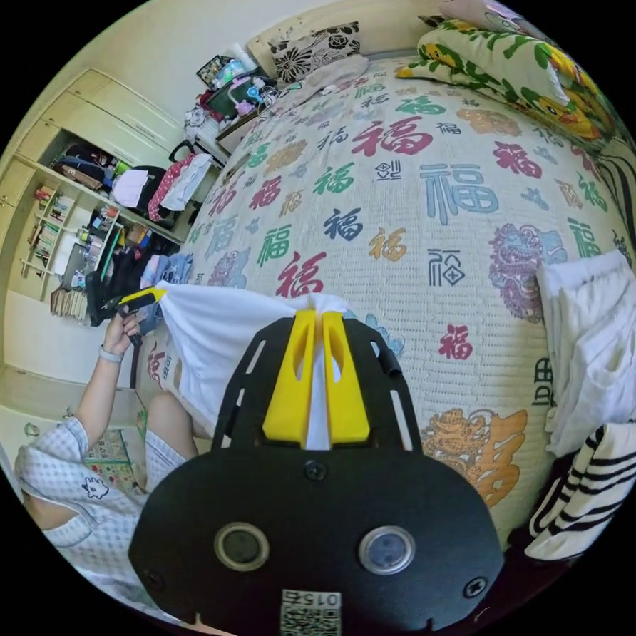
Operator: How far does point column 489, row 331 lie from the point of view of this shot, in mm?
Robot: Roughly 206 millimeters from the viewpoint.
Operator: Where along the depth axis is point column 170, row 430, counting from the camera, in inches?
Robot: 17.3 inches.
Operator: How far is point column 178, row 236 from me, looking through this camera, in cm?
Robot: It's 185.9 centimeters away.
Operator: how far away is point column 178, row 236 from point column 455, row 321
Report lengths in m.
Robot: Somewhere around 2.596 meters.
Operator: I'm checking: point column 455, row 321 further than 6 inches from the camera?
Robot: Yes.
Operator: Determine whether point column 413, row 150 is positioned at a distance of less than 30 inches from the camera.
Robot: Yes.
